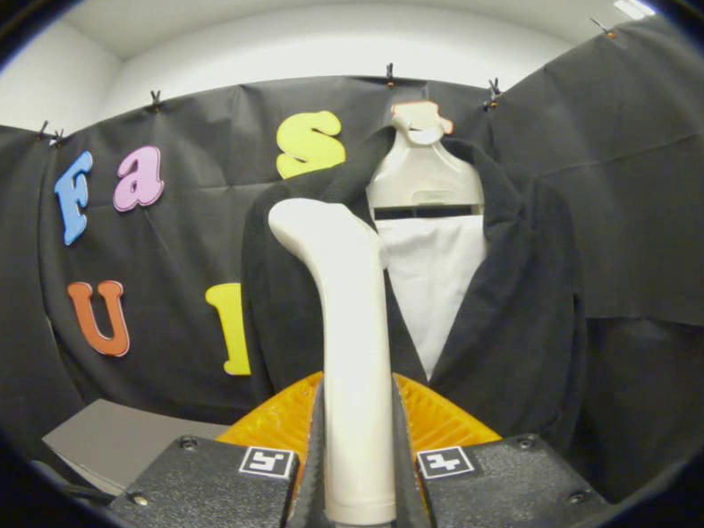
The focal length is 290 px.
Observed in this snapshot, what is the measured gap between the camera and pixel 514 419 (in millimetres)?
274

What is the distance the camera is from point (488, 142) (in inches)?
34.07

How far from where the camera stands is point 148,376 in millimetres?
722

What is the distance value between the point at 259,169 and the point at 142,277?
0.52 metres

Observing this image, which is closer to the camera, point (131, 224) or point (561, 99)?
point (561, 99)

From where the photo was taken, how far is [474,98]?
33.36 inches

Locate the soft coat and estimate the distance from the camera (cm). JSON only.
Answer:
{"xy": [525, 310], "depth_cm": 28.6}

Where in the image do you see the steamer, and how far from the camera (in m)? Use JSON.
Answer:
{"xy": [352, 354], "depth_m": 0.118}

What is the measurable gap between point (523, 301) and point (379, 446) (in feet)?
0.89

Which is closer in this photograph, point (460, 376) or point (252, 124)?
point (460, 376)

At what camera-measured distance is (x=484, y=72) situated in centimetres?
81.9

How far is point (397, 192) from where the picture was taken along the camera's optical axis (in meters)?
0.32

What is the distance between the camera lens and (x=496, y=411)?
0.28 metres

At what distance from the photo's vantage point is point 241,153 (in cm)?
73.3

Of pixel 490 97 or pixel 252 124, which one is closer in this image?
pixel 252 124

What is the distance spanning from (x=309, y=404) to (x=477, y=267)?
9.88 inches

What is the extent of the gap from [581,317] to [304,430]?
411mm

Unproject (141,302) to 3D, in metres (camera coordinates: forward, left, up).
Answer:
(0.715, 0.659, -0.138)

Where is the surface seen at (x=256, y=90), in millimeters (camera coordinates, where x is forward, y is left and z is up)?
(723, 315, 632)
